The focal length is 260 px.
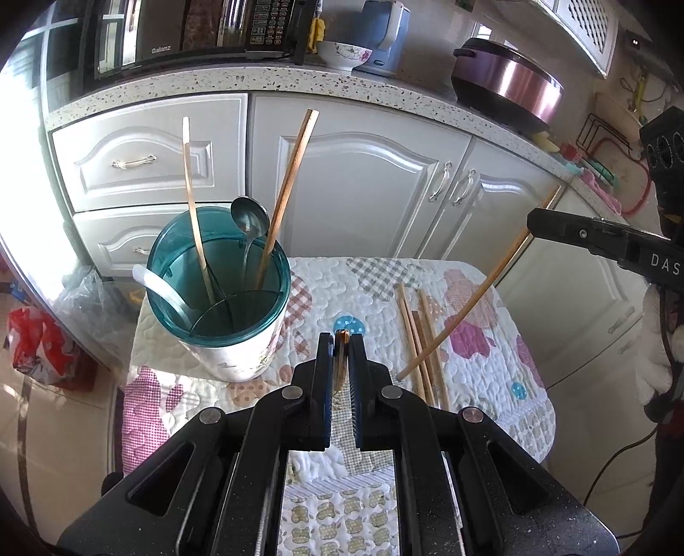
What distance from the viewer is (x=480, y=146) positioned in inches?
18.08

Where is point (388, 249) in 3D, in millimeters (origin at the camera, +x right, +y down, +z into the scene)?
(133, -79, 684)

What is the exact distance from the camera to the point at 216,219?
0.220m

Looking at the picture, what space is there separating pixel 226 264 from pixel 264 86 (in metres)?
0.297

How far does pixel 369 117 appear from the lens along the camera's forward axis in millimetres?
403

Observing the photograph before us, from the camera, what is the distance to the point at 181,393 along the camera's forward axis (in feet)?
0.745

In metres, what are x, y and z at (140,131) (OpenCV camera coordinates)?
(-0.350, -0.263, 0.310)

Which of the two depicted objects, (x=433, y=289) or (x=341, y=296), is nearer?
(x=341, y=296)

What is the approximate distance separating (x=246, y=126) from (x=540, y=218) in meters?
0.446

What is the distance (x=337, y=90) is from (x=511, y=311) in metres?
0.921

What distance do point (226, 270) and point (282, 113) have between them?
0.998 feet

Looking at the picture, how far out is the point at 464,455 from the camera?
5.4cm

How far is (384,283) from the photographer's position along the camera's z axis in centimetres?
39.6

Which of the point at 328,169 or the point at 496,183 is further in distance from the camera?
the point at 496,183

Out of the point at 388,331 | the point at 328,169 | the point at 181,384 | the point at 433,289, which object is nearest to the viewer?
the point at 181,384

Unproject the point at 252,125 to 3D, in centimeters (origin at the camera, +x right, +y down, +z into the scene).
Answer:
(-14.9, -26.8, 38.2)

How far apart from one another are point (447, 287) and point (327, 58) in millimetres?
522

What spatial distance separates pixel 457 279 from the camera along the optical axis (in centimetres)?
44.0

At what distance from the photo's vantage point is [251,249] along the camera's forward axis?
9.21 inches

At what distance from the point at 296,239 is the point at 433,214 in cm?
33.9

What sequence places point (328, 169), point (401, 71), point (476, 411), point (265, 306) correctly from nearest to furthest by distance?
1. point (476, 411)
2. point (265, 306)
3. point (328, 169)
4. point (401, 71)

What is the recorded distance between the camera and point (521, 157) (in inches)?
18.78

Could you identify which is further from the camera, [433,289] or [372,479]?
[433,289]
